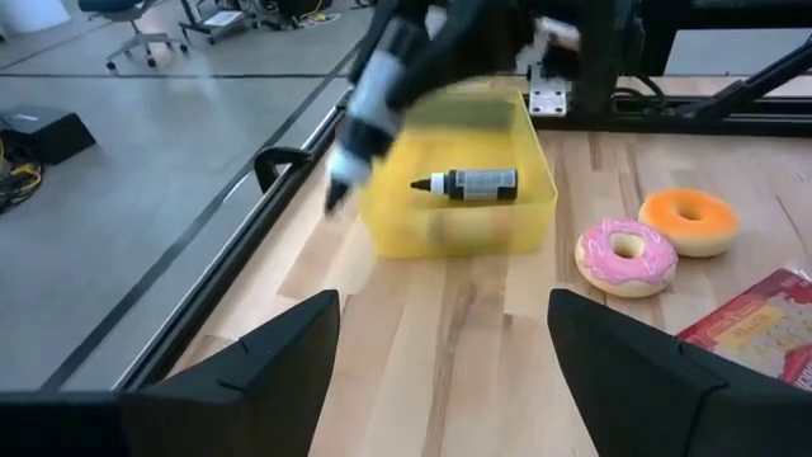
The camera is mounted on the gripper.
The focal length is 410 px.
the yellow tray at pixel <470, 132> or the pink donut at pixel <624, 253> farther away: yellow tray
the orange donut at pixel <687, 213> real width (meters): 0.08
